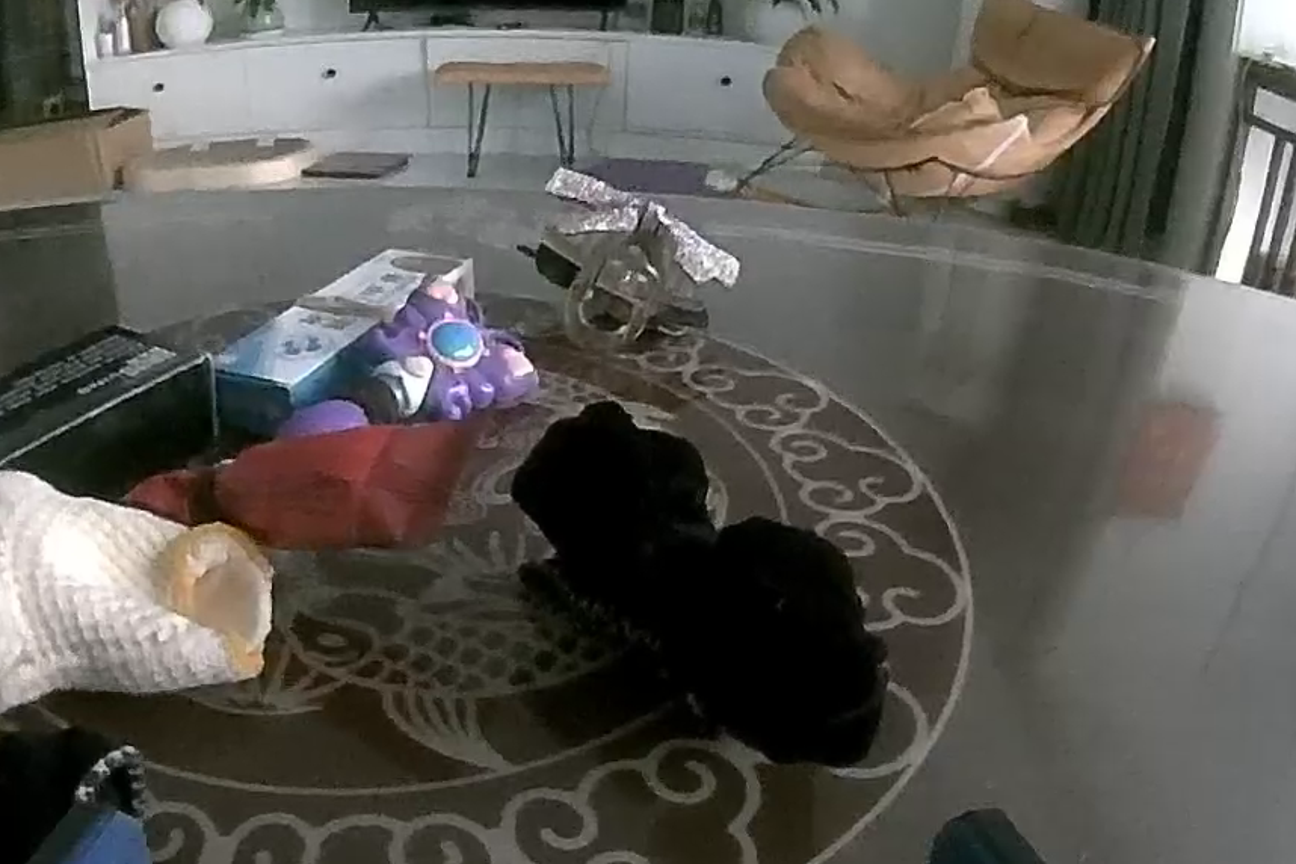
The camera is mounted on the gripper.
Question: Would getting the cream knitted cloth at pixel (49,601) to the purple toy involve moving it closer to the camera or farther from the camera?
(1) farther
(2) closer
Answer: (1)

Question: To reach the black fuzzy garment at pixel (710,589), does the blue-and-white carton at pixel (302,352) need to go left or right, judging by the image?
(1) right
(2) left
Answer: (1)

Question: To reach the purple toy, does the cream knitted cloth at pixel (49,601) need to go left or right, judging by the image?
(1) right
(2) left
Answer: (1)

Question: in this photo, which way does the black fuzzy garment at pixel (710,589) have to slide to end up at the red pouch: right or left?
(1) right
(2) left
Answer: (2)

Question: In terms of width, is the black fuzzy garment at pixel (710,589) smaller than 82 millimetres?
(1) Yes
(2) No
Answer: (1)

